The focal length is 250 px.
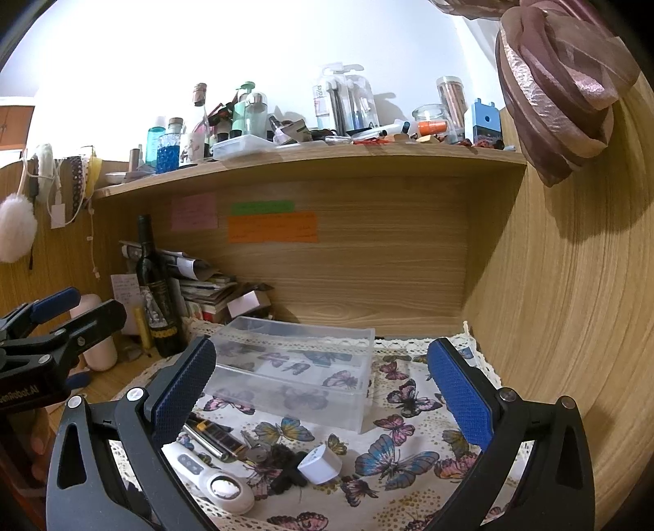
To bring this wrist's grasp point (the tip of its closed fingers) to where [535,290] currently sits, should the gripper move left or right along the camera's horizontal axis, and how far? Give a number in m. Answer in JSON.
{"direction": "right", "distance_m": 0.261}

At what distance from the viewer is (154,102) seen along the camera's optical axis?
51.7cm

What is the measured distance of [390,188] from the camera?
18.35 inches

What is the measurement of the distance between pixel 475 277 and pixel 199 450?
53.0 centimetres

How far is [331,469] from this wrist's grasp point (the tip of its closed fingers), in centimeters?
17.2

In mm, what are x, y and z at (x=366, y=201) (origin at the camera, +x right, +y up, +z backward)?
(90, 138, -482)

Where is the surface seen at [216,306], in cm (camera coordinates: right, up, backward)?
(-21.5, -7.3, -48.7)

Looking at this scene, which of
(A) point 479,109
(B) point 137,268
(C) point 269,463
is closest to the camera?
(C) point 269,463

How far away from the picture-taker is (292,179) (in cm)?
47.5

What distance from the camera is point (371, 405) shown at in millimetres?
326

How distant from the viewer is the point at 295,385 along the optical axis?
0.28 m

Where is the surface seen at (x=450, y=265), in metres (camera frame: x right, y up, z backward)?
(0.270, 0.012, -0.479)

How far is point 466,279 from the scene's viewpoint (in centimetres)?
46.6

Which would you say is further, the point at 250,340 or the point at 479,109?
the point at 250,340

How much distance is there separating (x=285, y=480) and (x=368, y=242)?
43.5 cm

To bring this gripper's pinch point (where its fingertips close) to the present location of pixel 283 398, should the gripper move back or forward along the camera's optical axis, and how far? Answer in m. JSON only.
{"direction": "forward", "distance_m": 0.163}

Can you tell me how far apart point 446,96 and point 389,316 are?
1.545 feet

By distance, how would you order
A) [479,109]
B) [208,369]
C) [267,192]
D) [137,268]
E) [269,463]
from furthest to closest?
[267,192] > [137,268] > [479,109] > [269,463] > [208,369]

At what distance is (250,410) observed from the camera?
1.032 feet

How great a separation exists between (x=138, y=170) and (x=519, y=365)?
684 mm

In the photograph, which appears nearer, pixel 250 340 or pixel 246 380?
pixel 246 380

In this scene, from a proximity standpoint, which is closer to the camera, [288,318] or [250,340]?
[250,340]

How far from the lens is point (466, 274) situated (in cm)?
46.7

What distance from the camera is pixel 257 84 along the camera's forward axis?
46.8 centimetres

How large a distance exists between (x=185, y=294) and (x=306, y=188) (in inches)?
12.99

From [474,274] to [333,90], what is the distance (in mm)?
447

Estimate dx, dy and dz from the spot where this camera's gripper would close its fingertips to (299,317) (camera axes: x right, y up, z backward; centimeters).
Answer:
(-5.1, -6.7, -44.0)
